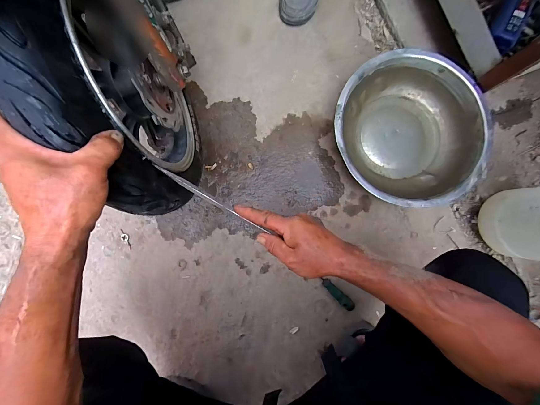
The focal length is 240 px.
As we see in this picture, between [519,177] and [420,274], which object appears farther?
[519,177]

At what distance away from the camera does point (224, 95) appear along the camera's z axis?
66.5 cm

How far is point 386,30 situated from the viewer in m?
0.715

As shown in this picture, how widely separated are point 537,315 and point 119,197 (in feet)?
3.152

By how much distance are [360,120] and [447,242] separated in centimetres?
41.2

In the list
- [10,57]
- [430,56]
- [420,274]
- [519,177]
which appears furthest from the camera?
[519,177]

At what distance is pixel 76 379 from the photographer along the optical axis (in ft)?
0.763

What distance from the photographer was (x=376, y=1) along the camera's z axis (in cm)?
71.4

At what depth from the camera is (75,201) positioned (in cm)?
21.1

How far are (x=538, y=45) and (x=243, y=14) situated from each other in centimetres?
66.8

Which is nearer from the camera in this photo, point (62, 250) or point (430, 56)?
point (62, 250)

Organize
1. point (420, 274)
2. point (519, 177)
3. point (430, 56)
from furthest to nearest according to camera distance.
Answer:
1. point (519, 177)
2. point (430, 56)
3. point (420, 274)

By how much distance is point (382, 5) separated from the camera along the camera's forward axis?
0.710m

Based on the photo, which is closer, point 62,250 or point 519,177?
point 62,250

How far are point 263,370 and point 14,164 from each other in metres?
0.638

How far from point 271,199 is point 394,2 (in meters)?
0.695

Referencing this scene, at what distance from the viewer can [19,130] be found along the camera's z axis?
0.203 metres

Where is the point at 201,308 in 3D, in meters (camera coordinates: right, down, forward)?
(-0.177, 0.273, 0.617)

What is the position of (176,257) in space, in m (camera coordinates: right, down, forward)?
(-0.242, 0.141, 0.620)

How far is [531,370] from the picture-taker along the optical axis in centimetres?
22.2

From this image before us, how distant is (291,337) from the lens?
0.609 meters

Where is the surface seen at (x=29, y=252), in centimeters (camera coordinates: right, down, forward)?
(-20.3, 4.2, 20.3)

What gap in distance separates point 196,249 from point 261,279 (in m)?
0.184
